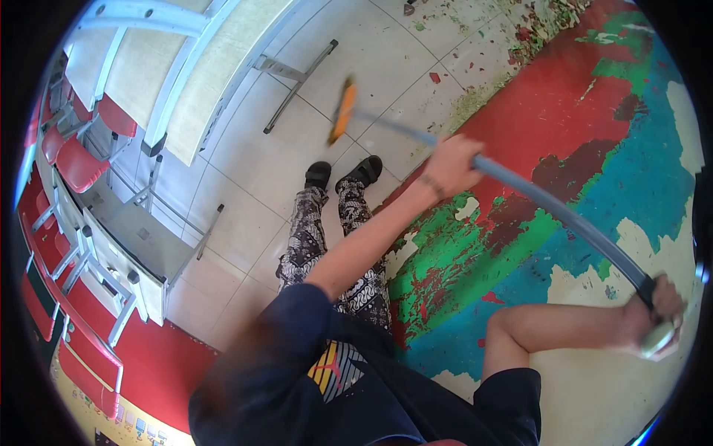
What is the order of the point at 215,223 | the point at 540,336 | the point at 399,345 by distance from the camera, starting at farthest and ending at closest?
1. the point at 215,223
2. the point at 399,345
3. the point at 540,336

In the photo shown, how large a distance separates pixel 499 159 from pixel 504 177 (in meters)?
0.525

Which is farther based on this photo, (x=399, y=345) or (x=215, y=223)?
(x=215, y=223)

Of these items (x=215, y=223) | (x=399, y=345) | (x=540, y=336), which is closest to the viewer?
(x=540, y=336)

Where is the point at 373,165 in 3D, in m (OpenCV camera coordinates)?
(0.047, -0.292, 1.113)

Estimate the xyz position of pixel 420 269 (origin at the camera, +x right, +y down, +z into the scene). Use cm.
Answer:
(18.3, 14.9, 70.8)

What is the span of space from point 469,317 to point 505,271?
0.139 meters

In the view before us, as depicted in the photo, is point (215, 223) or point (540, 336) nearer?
point (540, 336)

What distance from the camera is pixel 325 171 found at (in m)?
1.107

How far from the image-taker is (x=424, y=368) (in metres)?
0.467

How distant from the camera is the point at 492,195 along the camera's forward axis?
62.8 cm

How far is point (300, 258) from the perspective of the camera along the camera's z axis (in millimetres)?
620

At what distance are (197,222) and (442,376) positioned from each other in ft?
5.220

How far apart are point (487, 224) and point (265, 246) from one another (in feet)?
4.299

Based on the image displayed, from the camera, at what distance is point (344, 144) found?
1.066 metres

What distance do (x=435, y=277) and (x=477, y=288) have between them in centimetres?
15.2

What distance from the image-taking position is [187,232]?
1.269 meters

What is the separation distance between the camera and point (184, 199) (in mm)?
1162

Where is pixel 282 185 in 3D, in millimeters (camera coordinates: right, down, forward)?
(-440, -207, 1170)

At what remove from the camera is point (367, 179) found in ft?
3.717

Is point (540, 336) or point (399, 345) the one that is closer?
point (540, 336)

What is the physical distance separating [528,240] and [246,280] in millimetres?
1787

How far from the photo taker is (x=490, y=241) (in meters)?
0.549
